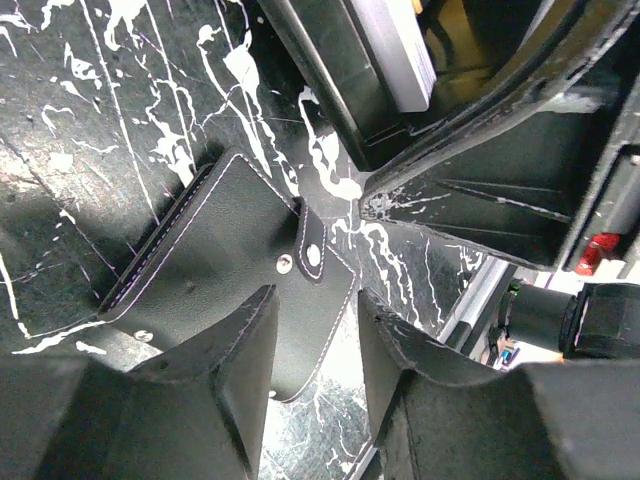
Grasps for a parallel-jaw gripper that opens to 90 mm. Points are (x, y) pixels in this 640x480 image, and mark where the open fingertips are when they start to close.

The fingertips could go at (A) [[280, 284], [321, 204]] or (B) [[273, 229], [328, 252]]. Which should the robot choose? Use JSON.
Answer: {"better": "B", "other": "slips"}

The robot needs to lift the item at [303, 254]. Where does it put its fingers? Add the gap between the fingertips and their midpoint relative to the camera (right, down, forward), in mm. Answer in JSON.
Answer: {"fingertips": [[271, 218], [327, 264]], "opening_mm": 42, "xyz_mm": [-9, 0, 176]}

